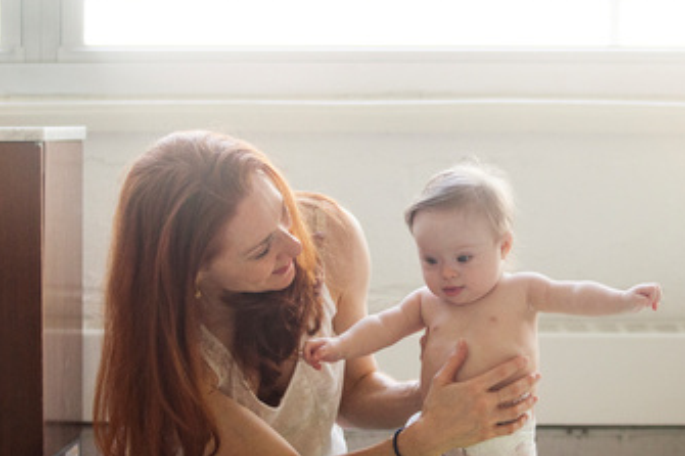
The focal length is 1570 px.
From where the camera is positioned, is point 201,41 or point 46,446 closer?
point 46,446

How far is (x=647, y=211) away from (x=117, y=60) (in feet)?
4.00

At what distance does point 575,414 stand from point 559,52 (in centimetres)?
81

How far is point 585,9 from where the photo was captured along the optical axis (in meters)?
3.52

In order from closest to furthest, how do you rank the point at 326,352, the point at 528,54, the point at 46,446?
the point at 326,352 → the point at 46,446 → the point at 528,54

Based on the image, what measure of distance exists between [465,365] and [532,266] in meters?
1.10

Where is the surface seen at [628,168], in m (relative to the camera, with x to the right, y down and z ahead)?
(0.63, -0.13, 3.43)

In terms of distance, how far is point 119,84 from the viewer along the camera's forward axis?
3.53 meters

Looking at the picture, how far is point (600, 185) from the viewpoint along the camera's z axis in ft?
11.3

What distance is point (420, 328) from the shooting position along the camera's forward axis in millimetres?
2482

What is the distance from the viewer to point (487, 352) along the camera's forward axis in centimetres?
237

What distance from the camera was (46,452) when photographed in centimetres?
295

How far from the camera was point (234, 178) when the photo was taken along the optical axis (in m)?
2.44

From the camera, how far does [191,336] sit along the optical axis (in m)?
2.45

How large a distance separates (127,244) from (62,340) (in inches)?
25.3

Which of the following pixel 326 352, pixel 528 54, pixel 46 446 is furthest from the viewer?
pixel 528 54

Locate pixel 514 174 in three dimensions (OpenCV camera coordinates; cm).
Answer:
(38, -12, 345)

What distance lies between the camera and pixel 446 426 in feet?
7.61

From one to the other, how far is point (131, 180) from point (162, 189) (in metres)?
0.06

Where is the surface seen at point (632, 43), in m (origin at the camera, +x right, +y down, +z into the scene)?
(0.65, -0.42, 3.51)

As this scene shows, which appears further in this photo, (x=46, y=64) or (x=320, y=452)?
(x=46, y=64)

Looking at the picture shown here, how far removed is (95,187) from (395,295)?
70 centimetres

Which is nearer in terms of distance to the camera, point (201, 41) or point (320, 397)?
point (320, 397)
